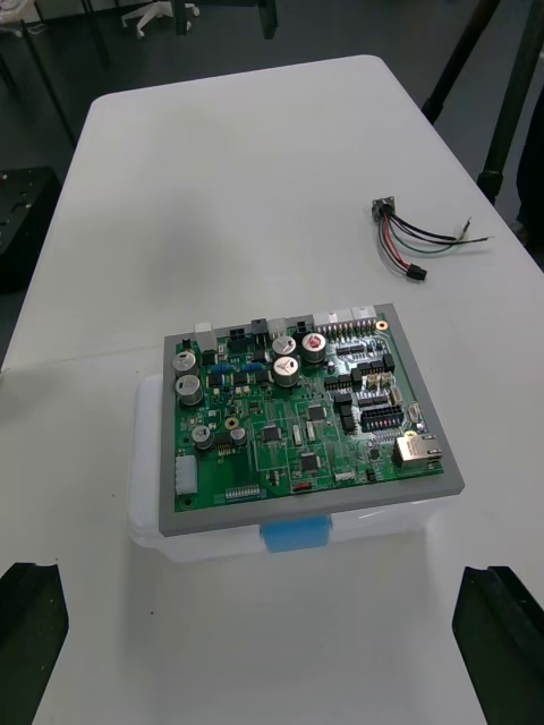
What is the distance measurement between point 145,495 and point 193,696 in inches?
6.40

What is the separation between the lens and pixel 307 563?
15.37 inches

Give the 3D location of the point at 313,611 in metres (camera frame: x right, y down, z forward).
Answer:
(0.039, 0.205, 0.367)

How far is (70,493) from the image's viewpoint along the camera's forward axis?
445mm

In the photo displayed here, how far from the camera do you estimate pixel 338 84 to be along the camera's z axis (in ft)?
3.33

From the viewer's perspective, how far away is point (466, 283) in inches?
22.90

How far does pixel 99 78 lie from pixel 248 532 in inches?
156.67

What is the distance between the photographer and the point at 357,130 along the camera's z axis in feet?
2.84

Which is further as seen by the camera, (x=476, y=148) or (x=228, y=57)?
(x=228, y=57)

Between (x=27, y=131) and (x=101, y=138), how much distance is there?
246.0 cm

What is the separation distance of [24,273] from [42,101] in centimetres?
207.5

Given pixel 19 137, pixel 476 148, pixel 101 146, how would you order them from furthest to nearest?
pixel 19 137, pixel 476 148, pixel 101 146

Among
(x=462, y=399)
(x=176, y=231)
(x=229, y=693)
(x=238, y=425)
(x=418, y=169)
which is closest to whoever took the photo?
(x=238, y=425)

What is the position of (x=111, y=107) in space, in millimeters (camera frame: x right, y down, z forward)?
(-373, -622, 1067)

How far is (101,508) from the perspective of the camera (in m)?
0.43

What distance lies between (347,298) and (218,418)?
0.32 meters

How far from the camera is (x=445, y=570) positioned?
1.231 ft

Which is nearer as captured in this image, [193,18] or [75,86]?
[75,86]

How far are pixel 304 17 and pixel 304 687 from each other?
15.456 feet

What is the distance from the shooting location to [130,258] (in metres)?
0.68

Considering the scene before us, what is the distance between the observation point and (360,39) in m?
3.37

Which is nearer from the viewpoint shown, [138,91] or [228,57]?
[138,91]

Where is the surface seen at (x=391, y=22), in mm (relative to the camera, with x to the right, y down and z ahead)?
(1008, -2741, 3527)
